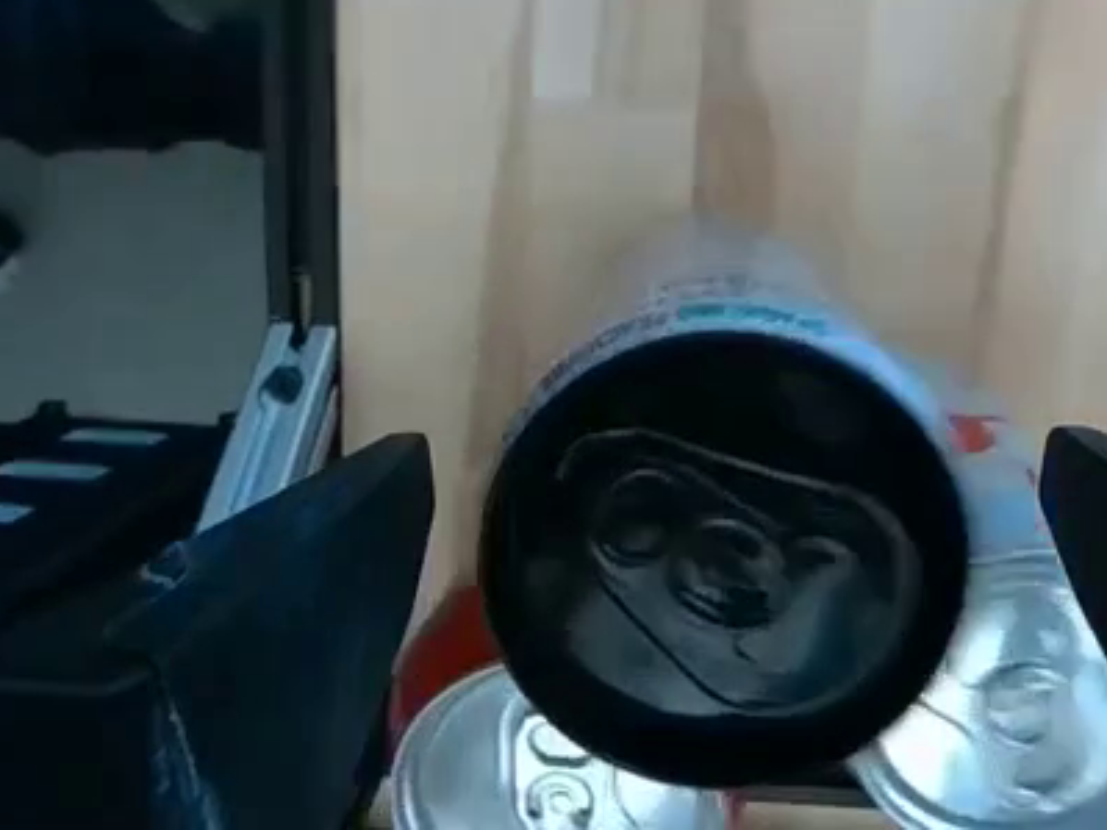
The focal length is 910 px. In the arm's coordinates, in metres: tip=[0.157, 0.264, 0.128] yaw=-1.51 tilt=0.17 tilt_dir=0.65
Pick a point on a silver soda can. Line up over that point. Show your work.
Silver soda can: at (492, 773)
Spot straight below the gripper: (761, 479)
Error right in the picture ≈ -0.041 m
Error up in the picture ≈ -0.058 m
Picture right, in the arm's axes = (cos(yaw), sin(yaw)) = (cos(-1.51), sin(-1.51)) = (0.061, -0.998)
Picture up, in the arm's axes = (-sin(yaw), cos(yaw)) = (0.998, 0.061)
Move = error right × picture right + error up × picture up = -0.041 × (0.061, -0.998) + (-0.058) × (0.998, 0.061) = (-0.060, 0.037) m
New position = tip + move = (0.157, 0.264) + (-0.060, 0.037) = (0.097, 0.301) m
Length of the move = √((-0.060)² + 0.037²) = 0.070 m
Lined up already (within 0.02 m)? 0.070 ≥ 0.02, so no
